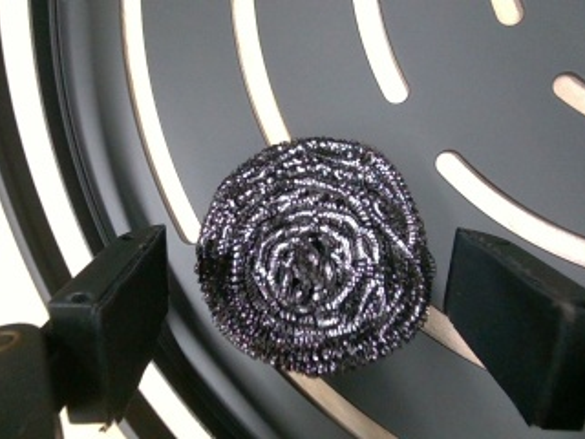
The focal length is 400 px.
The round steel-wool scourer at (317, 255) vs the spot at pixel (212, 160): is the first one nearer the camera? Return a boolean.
True
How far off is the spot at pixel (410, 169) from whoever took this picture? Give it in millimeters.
128
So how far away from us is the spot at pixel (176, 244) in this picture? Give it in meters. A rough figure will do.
0.14
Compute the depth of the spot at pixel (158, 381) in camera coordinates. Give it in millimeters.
135
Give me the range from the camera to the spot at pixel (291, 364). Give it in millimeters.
95
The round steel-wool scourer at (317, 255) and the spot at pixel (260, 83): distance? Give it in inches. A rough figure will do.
3
